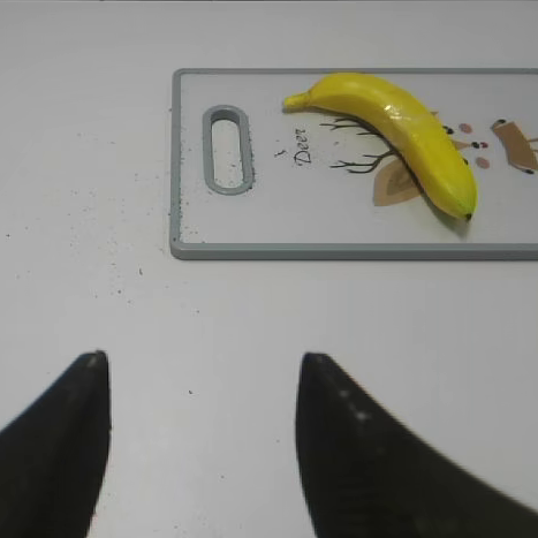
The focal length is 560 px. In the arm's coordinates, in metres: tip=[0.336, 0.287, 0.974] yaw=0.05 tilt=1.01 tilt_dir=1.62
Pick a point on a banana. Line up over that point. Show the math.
Banana: pixel (365, 97)
Where the gripper would land: below the picture
Error right in the picture ≈ 0.139 m
Error up in the picture ≈ 0.342 m
Picture right, in the arm's axes = (cos(yaw), sin(yaw)) = (cos(0.05), sin(0.05)) = (0.999, 0.050)
Picture up, in the arm's axes = (-sin(yaw), cos(yaw)) = (-0.050, 0.999)
Move = error right * picture right + error up * picture up = 0.139 * (0.999, 0.050) + 0.342 * (-0.050, 0.999) = (0.122, 0.349) m
Target = tip + move = (0.336, 0.287) + (0.122, 0.349) = (0.458, 0.636) m
Distance to move = sqrt(0.122^2 + 0.349^2) = 0.370 m
Lined up before the move (within 0.02 m)? 0.370 >= 0.02, so no
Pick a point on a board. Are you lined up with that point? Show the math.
Board: pixel (321, 191)
Where the gripper would land: below the picture
Error right in the picture ≈ 0.097 m
Error up in the picture ≈ 0.259 m
Picture right, in the arm's axes = (cos(yaw), sin(yaw)) = (cos(0.05), sin(0.05)) = (0.999, 0.050)
Picture up, in the arm's axes = (-sin(yaw), cos(yaw)) = (-0.050, 0.999)
Move = error right * picture right + error up * picture up = 0.097 * (0.999, 0.050) + 0.259 * (-0.050, 0.999) = (0.084, 0.264) m
Target = tip + move = (0.336, 0.287) + (0.084, 0.264) = (0.420, 0.551) m
Distance to move = sqrt(0.084^2 + 0.264^2) = 0.277 m
Lined up (within 0.02 m)? 0.277 >= 0.02, so no
